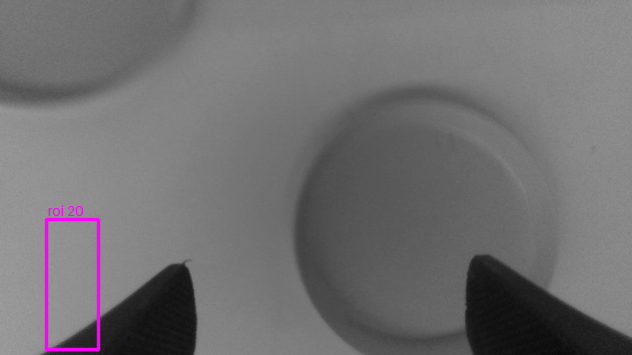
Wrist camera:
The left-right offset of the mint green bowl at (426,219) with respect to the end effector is 3 inches right.
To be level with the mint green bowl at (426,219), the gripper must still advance 7 inches.
